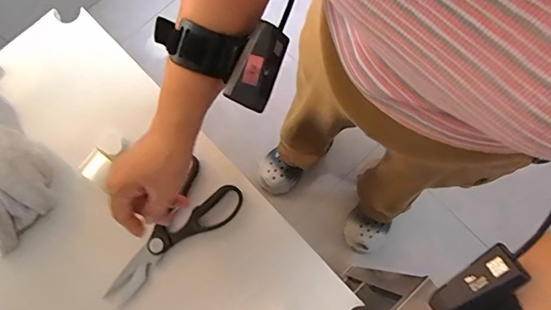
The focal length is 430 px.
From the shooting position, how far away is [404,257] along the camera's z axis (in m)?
1.13

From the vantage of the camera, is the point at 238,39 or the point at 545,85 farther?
the point at 238,39

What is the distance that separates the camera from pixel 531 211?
1043 mm

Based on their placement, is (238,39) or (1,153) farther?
(1,153)

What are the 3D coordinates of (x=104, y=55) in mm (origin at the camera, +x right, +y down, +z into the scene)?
(-231, -135, 606)

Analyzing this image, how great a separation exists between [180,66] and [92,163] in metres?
0.19

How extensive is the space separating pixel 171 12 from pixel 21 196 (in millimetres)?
1106

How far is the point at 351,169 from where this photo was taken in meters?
1.29

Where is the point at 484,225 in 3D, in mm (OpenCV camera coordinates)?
(540, 183, 1089)

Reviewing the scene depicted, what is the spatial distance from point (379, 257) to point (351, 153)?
12.52 inches

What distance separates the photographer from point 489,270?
309 mm

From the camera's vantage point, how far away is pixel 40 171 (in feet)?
1.64

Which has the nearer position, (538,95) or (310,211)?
(538,95)

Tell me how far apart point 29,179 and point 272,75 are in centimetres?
30.9

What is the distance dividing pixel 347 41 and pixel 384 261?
2.968 feet

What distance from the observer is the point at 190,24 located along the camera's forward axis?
0.35 metres

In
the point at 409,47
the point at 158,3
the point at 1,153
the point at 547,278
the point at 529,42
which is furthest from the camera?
the point at 158,3

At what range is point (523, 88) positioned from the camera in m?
0.22

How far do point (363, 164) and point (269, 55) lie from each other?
985 millimetres

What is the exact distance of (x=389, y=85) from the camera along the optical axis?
348mm

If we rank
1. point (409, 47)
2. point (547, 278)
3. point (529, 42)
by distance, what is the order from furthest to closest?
point (547, 278) → point (409, 47) → point (529, 42)

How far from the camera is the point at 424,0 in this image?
8.80 inches

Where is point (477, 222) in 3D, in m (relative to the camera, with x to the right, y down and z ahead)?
(0.528, 0.176, 1.102)
